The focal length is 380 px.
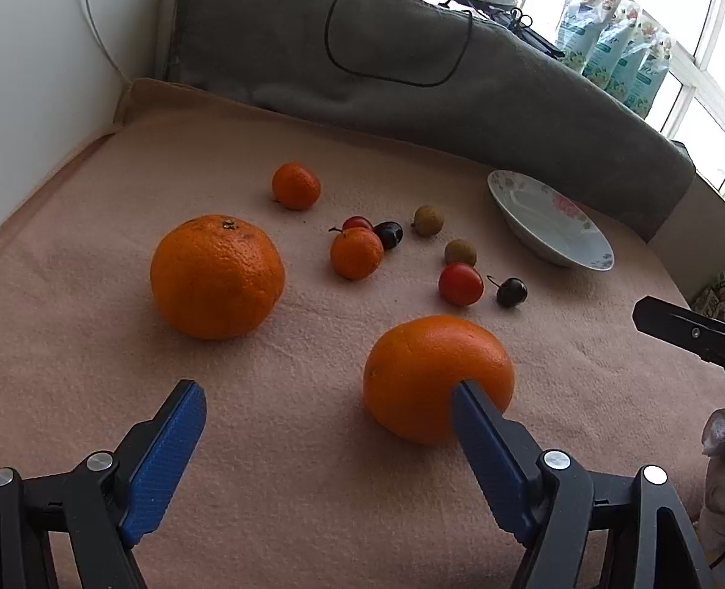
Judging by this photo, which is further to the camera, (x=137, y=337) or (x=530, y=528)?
(x=137, y=337)

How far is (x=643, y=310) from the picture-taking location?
6.18 inches

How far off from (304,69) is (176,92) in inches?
5.89

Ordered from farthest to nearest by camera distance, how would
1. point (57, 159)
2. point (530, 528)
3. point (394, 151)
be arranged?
1. point (394, 151)
2. point (57, 159)
3. point (530, 528)

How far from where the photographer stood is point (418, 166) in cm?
42.5

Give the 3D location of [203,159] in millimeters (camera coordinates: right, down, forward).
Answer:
(-147, -126, 314)

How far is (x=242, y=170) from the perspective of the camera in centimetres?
32.0

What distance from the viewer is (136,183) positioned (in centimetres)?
26.3

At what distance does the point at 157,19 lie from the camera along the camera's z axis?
0.306m

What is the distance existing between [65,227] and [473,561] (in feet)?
1.077

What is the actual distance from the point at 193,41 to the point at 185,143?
145 mm

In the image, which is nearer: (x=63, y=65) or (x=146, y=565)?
(x=146, y=565)

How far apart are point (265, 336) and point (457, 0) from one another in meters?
0.660

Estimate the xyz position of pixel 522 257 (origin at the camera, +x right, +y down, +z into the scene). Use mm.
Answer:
(163, -37, 359)

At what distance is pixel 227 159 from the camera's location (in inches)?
12.79

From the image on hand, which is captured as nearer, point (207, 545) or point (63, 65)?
point (207, 545)

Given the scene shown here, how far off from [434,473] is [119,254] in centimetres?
23.1

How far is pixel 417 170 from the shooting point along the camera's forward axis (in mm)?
419

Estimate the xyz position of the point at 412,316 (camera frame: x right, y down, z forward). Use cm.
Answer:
(3.3, 1.5, 25.0)

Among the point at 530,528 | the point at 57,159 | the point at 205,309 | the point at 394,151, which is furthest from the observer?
the point at 394,151

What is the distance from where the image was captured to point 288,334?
21.5 centimetres

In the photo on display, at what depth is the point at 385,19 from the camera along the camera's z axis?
322 millimetres

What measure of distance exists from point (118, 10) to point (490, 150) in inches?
17.95
